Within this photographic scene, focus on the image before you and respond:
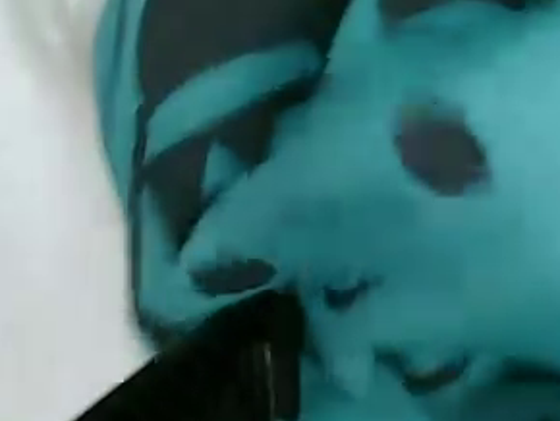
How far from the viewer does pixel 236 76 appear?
14.0 centimetres

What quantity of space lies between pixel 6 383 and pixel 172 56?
0.410 feet

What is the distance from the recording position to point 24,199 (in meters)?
0.21

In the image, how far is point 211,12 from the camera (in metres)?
0.14

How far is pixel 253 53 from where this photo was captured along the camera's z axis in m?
0.14

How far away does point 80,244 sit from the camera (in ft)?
0.69

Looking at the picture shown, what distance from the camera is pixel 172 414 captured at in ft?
0.34

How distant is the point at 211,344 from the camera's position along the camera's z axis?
0.389 feet

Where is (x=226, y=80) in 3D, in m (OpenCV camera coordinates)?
(-0.008, -0.021, 0.141)

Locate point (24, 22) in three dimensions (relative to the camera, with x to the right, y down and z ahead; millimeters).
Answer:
(-56, -41, 194)

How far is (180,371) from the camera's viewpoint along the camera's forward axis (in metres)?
0.11

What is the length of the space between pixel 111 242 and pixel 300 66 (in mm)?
84

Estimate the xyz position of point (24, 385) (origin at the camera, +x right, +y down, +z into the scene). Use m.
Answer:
(-0.066, 0.045, 0.231)

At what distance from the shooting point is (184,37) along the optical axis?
0.14 m

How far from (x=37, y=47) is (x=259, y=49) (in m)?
0.08
